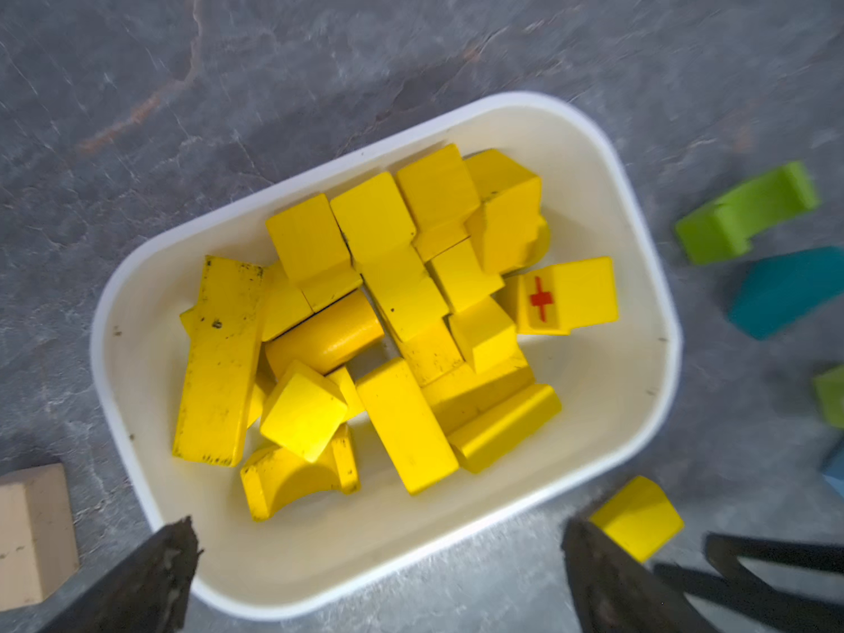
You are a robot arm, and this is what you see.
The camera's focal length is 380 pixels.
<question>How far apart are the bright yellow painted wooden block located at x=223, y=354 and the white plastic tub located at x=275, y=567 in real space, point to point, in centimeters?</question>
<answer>Roughly 9.8 cm.</answer>
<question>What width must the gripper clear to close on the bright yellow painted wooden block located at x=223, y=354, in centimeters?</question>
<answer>Roughly 3.2 cm.</answer>
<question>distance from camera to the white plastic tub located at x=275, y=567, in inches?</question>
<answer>Roughly 7.1 in.</answer>
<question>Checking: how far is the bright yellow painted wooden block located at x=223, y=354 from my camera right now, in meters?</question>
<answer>Roughly 0.179 m.</answer>
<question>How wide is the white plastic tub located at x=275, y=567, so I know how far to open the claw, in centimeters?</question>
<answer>Roughly 16.4 cm.</answer>
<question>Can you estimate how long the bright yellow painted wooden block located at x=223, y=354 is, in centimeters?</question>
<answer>Roughly 9.0 cm.</answer>
